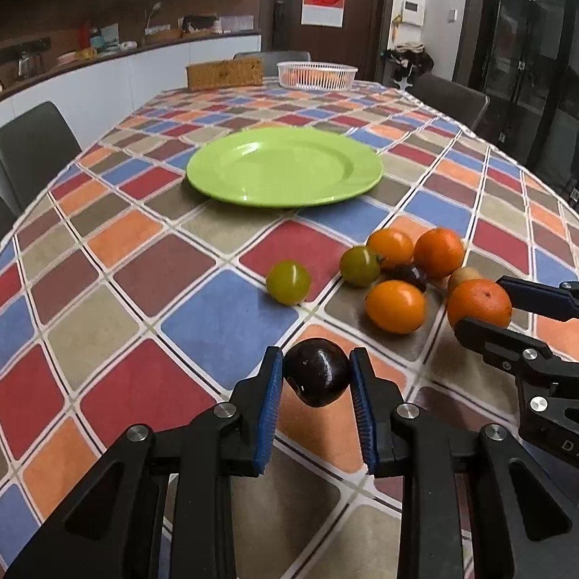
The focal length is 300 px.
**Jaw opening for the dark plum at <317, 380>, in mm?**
roughly 26 mm

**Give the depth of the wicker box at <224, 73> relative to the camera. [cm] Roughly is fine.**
roughly 74 cm

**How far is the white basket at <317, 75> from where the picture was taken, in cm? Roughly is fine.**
roughly 74 cm

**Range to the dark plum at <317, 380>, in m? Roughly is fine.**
roughly 0.11 m

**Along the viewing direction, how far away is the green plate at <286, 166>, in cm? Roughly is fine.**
roughly 32 cm

